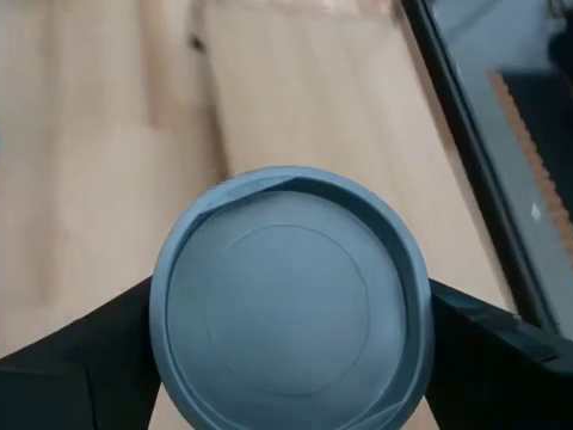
Query: Which is closer: the grey-topped can located at (290,296), point (346,122)?
Result: the grey-topped can located at (290,296)
Query: Which is the more faraway one, point (223,131) or point (361,284)?
Result: point (223,131)
Query: Find the distance between the grey-topped can located at (290,296) and point (74,281). No need to be exact.
Result: 218 mm
Query: what is distance of point (432,401) to the camera
No need to be exact.
Result: 90 mm
Query: Point (71,98) is how far from the camera? No need to be exact.
Result: 300 mm
Query: Say how far point (432,401) is from point (346,122). No need to be exact.
Result: 266 mm
